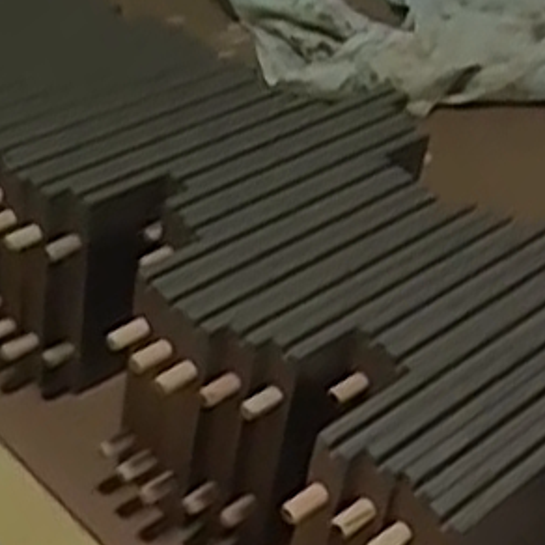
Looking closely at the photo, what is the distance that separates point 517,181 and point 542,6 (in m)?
0.263

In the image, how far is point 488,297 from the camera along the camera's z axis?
19.59 inches

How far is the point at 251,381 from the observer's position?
1.536 feet

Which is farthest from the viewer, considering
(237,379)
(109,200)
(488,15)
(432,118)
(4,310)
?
(488,15)

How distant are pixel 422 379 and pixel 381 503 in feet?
0.181

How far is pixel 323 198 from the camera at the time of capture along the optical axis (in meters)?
0.547

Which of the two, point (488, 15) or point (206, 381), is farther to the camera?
point (488, 15)

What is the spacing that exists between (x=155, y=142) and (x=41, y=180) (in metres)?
0.061

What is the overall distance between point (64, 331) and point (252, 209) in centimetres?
10.9

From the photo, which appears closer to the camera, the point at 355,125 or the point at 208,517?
the point at 208,517

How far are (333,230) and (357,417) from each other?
11.3 cm

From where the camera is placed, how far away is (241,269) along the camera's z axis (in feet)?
1.619

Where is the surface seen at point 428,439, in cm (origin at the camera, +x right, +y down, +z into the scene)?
(5.6, 6.0, 43.3)

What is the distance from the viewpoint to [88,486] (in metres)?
0.548

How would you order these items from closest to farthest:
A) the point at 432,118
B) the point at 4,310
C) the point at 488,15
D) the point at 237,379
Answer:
the point at 237,379 → the point at 4,310 → the point at 432,118 → the point at 488,15

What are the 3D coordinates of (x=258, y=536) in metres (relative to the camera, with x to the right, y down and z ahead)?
(-0.006, 0.113, 0.518)

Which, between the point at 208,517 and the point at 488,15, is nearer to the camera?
the point at 208,517

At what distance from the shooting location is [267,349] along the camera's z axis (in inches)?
18.17

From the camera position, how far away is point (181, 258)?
1.625 feet

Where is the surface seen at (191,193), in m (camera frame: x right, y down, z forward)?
(-0.036, -0.035, 0.527)

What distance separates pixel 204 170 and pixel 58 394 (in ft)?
0.440

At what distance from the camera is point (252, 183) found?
546mm

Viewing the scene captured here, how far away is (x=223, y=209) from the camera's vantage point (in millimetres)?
524
